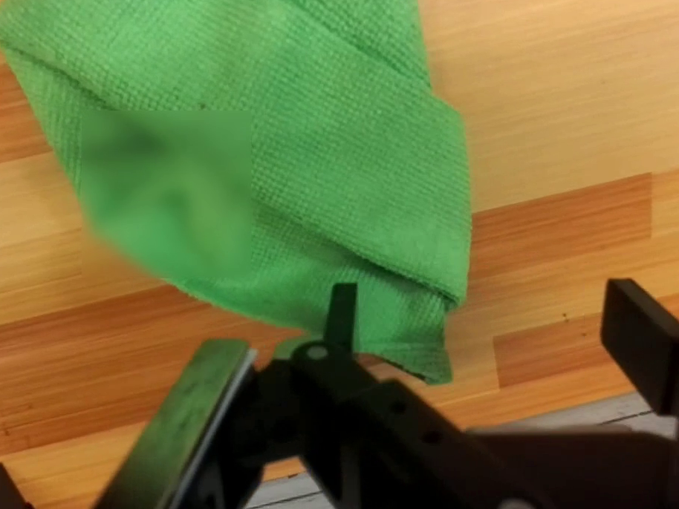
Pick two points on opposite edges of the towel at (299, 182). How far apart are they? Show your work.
Actual size ≈ 13.3 cm
Endpoints: (70, 182), (469, 182)
Apparent size = 469 − 70 = 399 px
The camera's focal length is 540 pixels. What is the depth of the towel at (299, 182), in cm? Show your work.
Depth = focal length × actual size / apparent size = 540 × 13.3 / 399 = 18.0 cm
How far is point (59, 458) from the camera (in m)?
0.24
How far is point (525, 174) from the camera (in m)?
0.21
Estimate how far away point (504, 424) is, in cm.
25.0
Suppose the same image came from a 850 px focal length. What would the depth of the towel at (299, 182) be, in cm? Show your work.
Depth = focal length × actual size / apparent size = 850 × 13.3 / 399 = 28.3 cm
